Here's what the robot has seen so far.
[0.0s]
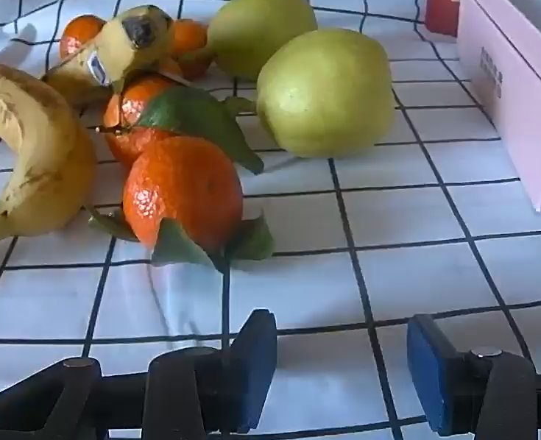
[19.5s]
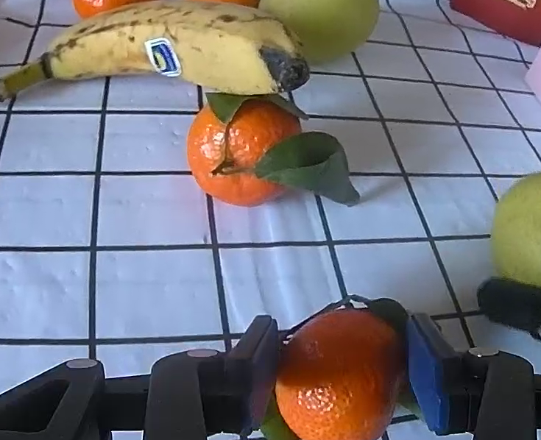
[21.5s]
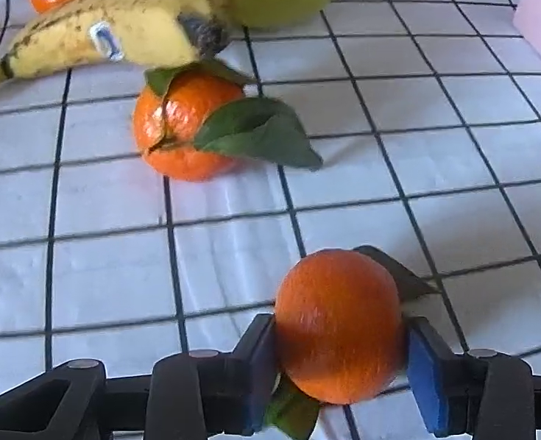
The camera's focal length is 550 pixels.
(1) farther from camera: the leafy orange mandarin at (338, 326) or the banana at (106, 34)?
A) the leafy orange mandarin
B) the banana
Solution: B
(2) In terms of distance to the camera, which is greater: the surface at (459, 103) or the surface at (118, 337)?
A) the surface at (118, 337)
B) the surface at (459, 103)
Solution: B
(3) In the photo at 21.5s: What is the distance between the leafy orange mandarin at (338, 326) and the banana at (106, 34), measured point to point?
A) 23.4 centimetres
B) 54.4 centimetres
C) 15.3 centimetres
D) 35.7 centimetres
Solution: C
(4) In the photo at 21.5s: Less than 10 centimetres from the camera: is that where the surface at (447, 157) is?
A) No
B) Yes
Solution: A
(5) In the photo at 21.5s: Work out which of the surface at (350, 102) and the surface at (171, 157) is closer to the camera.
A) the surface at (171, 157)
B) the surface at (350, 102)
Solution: A
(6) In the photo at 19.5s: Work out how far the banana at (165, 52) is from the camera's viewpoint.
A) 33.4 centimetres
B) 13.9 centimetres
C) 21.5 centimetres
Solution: C
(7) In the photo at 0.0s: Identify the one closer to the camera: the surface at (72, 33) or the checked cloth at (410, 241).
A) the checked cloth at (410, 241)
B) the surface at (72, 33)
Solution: A
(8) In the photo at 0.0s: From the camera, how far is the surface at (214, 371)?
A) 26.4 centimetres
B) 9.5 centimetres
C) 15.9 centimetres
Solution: B
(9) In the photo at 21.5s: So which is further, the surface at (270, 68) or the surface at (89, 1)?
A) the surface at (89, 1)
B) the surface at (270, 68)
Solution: B
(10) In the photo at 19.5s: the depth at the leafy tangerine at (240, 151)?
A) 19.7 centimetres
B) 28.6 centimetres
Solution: A
